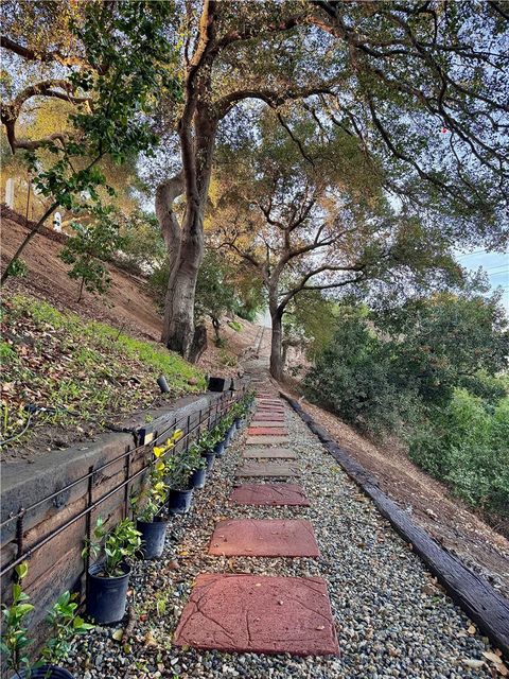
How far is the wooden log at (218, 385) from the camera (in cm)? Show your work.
Opposite edges: (207, 384), (230, 384)
Physical size ≈ 31.5 cm
Size in pixels = 230 − 207 = 23 px
Focal length ≈ 390 px
Distance = focal length × physical size ÷ size in pixels = 390 × 31.5 ÷ 23 = 534.1 cm
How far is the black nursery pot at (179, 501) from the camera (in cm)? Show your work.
Opposite edges: (180, 489), (180, 514)
Physical size ≈ 18.1 cm
Size in pixels = 514 − 489 = 25 px
Distance = focal length × physical size ÷ size in pixels = 390 × 18.1 ÷ 25 = 282.4 cm
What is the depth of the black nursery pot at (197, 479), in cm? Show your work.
Opposite edges: (198, 468), (198, 489)
Physical size ≈ 18.0 cm
Size in pixels = 489 − 468 = 21 px
Distance = focal length × physical size ÷ size in pixels = 390 × 18.0 ÷ 21 = 334.3 cm
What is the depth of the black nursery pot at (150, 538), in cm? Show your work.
Opposite edges: (155, 517), (155, 559)
Physical size ≈ 23.0 cm
Size in pixels = 559 − 517 = 42 px
Distance = focal length × physical size ÷ size in pixels = 390 × 23.0 ÷ 42 = 213.6 cm
